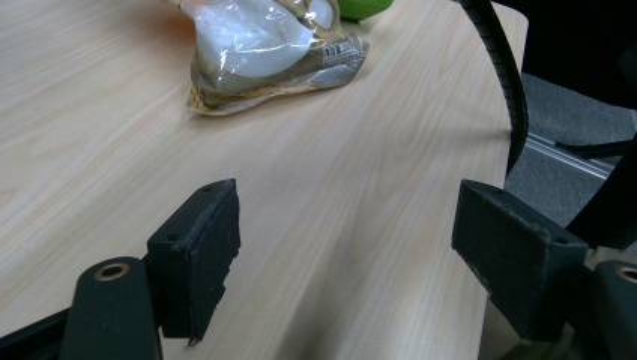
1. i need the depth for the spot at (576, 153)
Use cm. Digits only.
119.8
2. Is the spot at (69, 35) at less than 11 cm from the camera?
No.
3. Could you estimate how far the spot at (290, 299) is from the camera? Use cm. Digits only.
15.2
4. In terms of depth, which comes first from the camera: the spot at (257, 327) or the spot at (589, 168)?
spot at (257, 327)
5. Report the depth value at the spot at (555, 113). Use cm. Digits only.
133.5
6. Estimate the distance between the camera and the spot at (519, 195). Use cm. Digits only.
105.5
